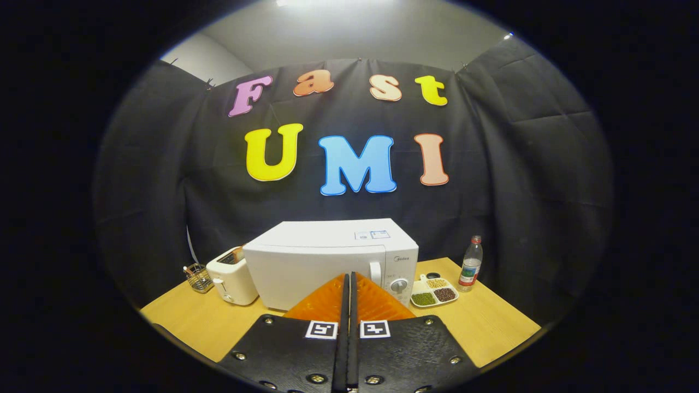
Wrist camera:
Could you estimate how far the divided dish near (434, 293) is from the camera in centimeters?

44.1 cm

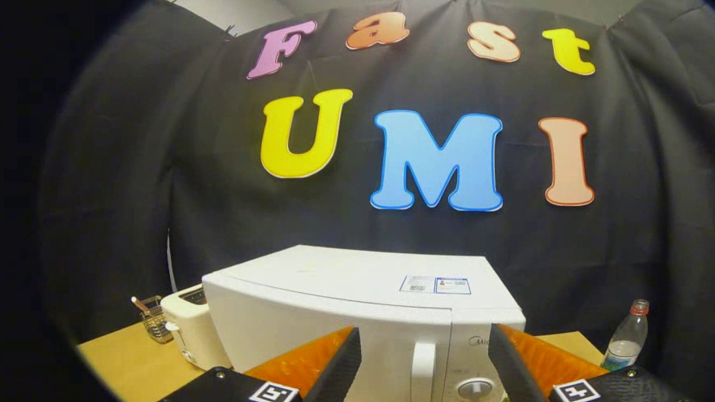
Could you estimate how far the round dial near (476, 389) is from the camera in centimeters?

18.4 cm

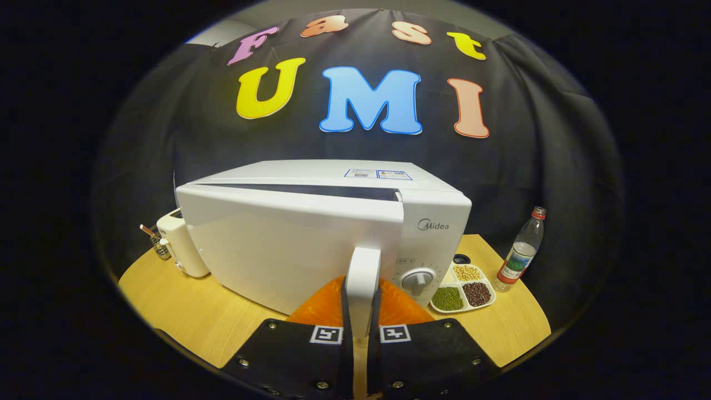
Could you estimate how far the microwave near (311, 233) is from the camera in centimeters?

14.3 cm

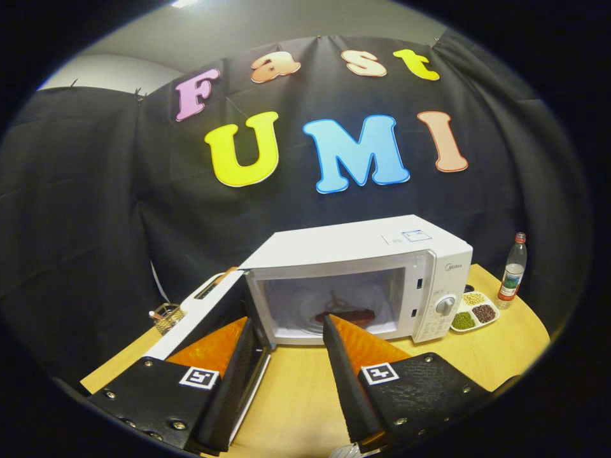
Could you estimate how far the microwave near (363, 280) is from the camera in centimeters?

55.8 cm

